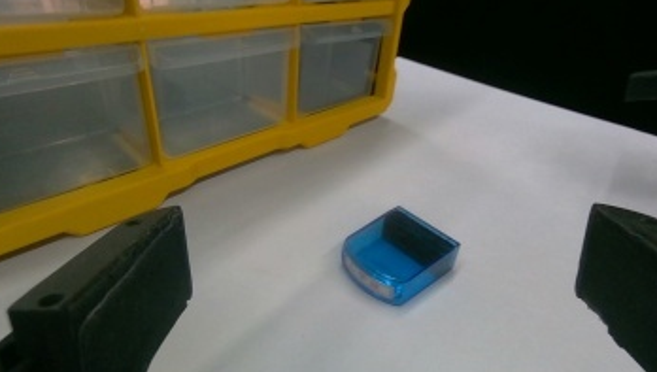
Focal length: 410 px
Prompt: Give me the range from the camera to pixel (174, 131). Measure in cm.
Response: 28.5 cm

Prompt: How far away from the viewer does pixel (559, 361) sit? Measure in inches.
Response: 8.2 in

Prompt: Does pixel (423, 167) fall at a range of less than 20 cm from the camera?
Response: No

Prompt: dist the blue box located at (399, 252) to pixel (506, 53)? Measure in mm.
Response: 594 mm

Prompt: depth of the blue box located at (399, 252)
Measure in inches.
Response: 10.0 in

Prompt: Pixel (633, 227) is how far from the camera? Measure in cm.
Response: 7.5 cm

